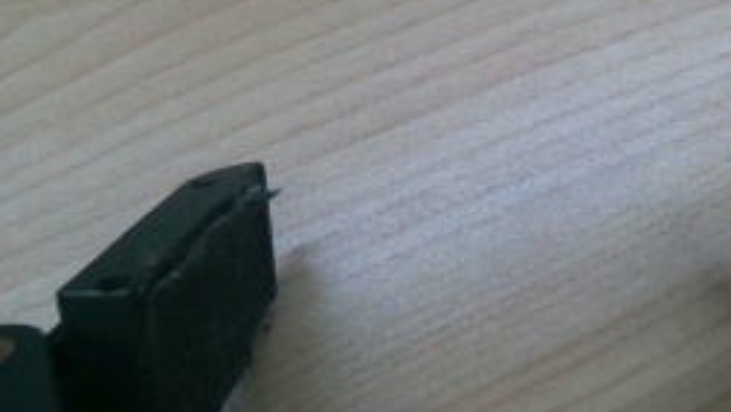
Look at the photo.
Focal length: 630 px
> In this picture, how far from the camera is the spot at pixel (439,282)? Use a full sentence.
The range from the camera to the spot at pixel (439,282) is 11cm.
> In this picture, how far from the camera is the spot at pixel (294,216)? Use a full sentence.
The range from the camera to the spot at pixel (294,216) is 12cm.
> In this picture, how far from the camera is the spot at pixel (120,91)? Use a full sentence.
The range from the camera to the spot at pixel (120,91) is 13cm.
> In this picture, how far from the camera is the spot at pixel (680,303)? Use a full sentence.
The range from the camera to the spot at pixel (680,303) is 10cm.
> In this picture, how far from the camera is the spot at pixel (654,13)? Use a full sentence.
The range from the camera to the spot at pixel (654,13) is 13cm.
